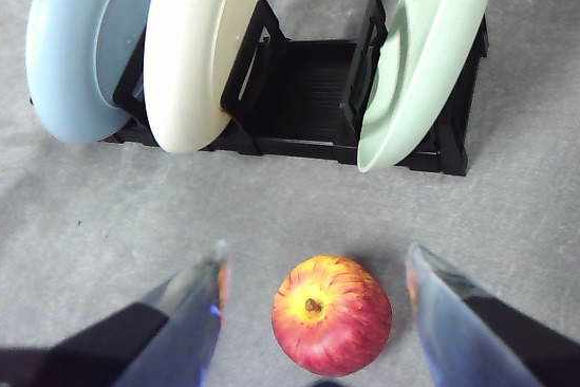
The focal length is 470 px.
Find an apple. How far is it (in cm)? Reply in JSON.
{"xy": [331, 315], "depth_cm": 27.4}
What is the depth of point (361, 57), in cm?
34.9
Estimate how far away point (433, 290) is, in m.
0.110
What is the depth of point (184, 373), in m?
0.099
